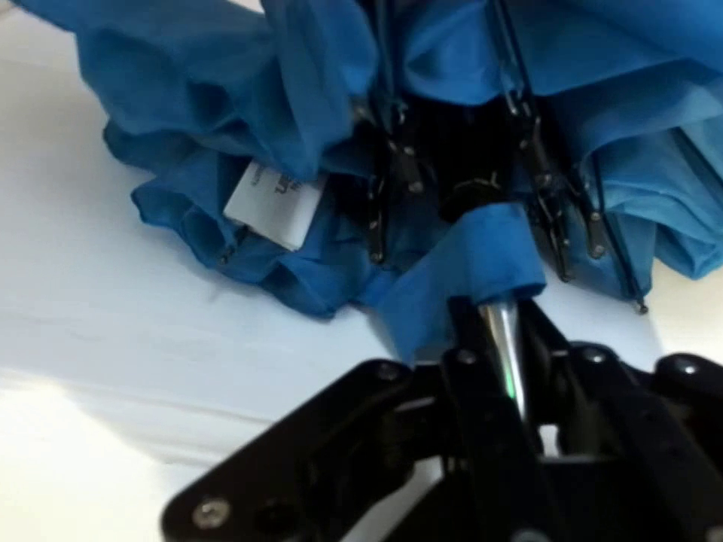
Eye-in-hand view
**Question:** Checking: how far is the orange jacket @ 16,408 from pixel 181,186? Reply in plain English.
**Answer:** I'd need a view that shows the orange jacket, and this one doesn't.

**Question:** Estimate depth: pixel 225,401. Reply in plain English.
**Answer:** Looking through the camera, pixel 225,401 is about 17.8 cm away.

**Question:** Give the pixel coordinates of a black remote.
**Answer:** The camera can't see the black remote from here.

